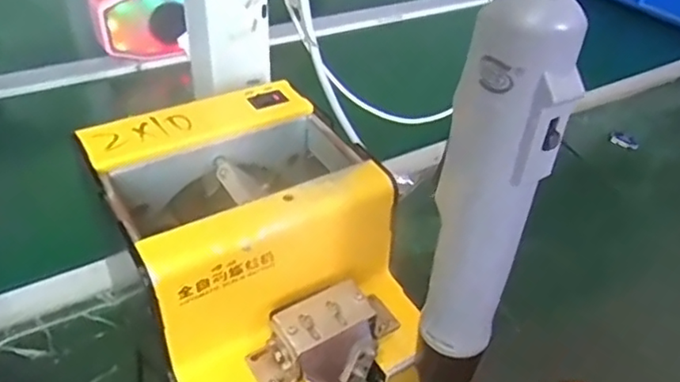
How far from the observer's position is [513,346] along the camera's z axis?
0.49 meters

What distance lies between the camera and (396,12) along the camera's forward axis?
0.90 meters

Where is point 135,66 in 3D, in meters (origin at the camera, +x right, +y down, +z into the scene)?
(-0.231, -0.144, 0.730)

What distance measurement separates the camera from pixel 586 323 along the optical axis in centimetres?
49.6

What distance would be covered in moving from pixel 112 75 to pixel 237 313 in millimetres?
512

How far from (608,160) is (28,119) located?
1.05 metres

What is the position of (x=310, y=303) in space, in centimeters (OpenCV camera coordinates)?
(-1.3, 5.4, 30.0)

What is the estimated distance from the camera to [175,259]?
10.56 inches

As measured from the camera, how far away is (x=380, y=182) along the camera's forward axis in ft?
1.02

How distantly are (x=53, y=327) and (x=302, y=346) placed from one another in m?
0.21

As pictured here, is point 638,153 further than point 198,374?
Yes

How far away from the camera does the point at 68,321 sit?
0.43 metres

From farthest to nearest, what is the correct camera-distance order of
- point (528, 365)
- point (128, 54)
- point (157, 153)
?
point (128, 54)
point (528, 365)
point (157, 153)

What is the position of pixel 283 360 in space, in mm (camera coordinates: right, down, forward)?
(-25, 79, 296)

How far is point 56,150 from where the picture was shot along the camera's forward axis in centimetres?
123.4

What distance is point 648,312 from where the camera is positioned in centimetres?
49.4

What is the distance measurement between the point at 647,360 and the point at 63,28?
1.00 m

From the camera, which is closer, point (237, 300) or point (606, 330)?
point (237, 300)

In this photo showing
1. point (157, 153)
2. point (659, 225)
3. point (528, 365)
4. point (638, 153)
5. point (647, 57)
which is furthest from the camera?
point (647, 57)

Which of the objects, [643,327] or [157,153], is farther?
[643,327]

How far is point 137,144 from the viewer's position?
1.090 ft

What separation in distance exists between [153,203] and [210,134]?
1.84 inches

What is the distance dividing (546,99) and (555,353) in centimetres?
35.5
